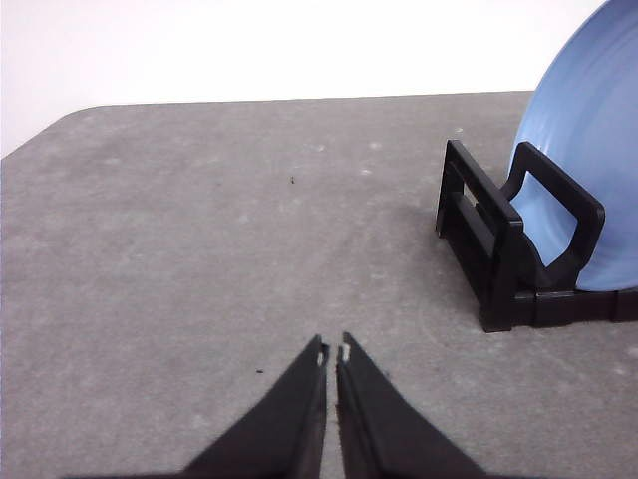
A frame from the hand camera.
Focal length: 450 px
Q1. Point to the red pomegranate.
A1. I can't spot any red pomegranate.

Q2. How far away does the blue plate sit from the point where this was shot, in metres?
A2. 0.328 m or so.

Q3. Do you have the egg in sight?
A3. no

